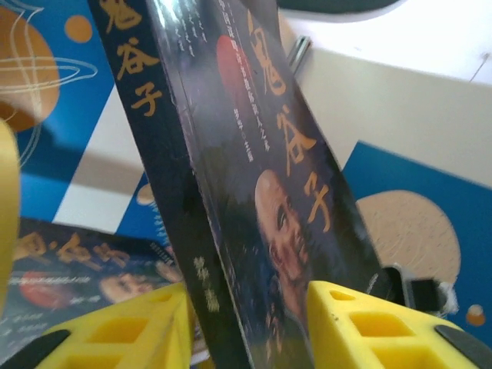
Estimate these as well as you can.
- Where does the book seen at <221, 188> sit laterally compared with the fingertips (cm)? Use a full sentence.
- The lateral move that lines the hand up with the book seen at <221, 188> is 0.9 centimetres to the left.
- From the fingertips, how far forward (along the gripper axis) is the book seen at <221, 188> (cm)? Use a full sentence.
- Moving straight along its axis, the tool tip reaches the level of the book seen at <221, 188> after 1.1 centimetres.
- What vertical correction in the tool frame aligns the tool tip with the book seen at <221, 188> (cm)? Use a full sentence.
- Seen from the wrist camera, the book seen at <221, 188> sits off the gripper axis vertically, at 3.2 centimetres up.
